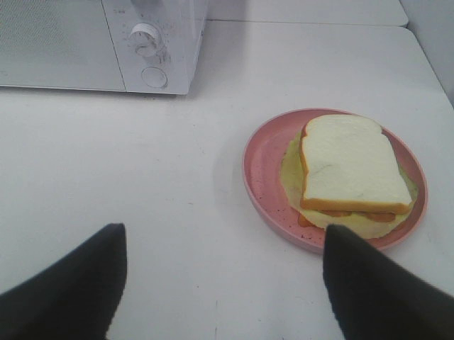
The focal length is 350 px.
Moving the sandwich seen at (352, 170) which way, left or right, would make it less off-centre in the picture?
Answer:
Left.
As a diptych made by cutting this image in two, which panel omits the sandwich seen at (352, 170), left or right?
Answer:
Left.
